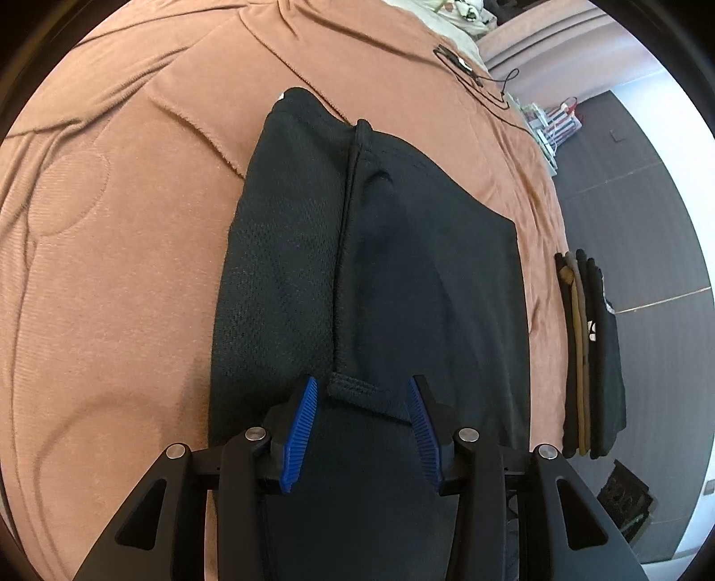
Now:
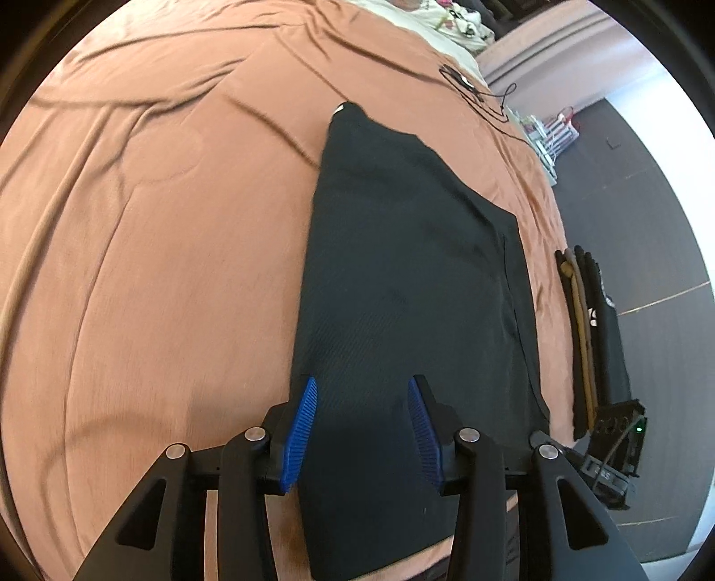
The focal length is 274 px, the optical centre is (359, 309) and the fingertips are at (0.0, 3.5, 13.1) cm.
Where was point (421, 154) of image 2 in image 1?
[390, 148]
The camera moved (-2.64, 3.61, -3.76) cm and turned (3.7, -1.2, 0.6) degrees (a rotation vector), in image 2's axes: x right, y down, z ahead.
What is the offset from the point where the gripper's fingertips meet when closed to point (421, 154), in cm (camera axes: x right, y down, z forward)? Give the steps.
In image 1: (390, 148)
Lens distortion: too large to triangulate
Estimated depth ≈ 19.6 cm
Right of the camera ≈ 5.1 cm
Down from the camera ≈ -12.8 cm
Offset = (right, down, depth) - fingertips = (5.1, -12.8, 19.6) - (0.0, 3.5, 13.1) = (5.1, -16.3, 6.5) cm
Between the fingers? no
